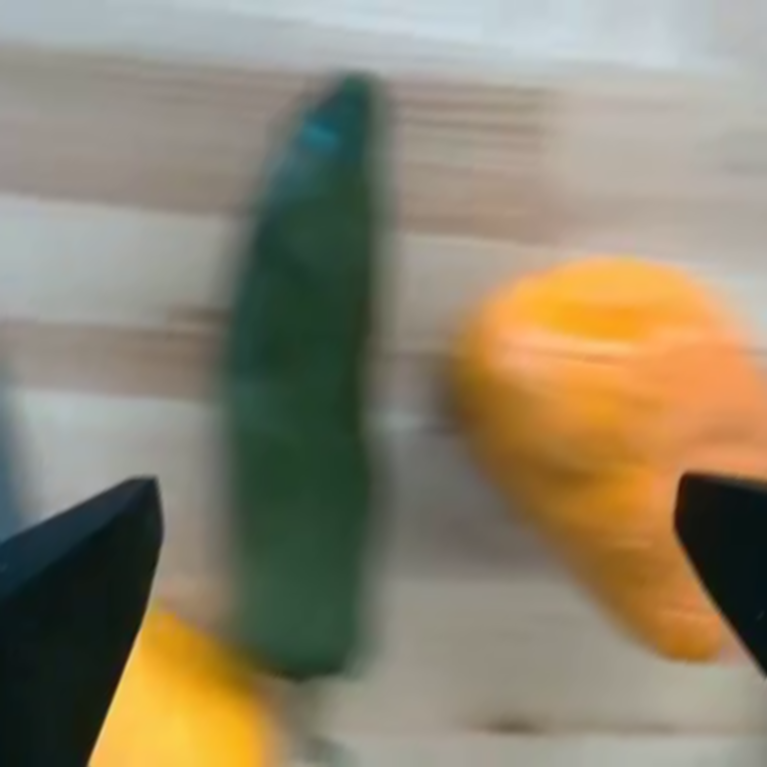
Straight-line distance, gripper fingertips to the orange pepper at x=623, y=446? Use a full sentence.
The orange pepper at x=623, y=446 sits 4.4 cm from the gripper's fingertips.

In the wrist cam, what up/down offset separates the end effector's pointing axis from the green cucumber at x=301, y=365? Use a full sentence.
Looking through the wrist camera, the vertical separation between the gripper's forward line and the green cucumber at x=301, y=365 is 1.0 cm up.

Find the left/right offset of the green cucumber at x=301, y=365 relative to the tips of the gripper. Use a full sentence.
Measured sideways from the fingers, the position of the green cucumber at x=301, y=365 is 2.2 cm to the left.

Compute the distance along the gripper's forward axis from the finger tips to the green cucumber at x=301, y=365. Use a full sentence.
Looking down the gripper's axis, the fingertips are behind the green cucumber at x=301, y=365 by 3.8 cm.

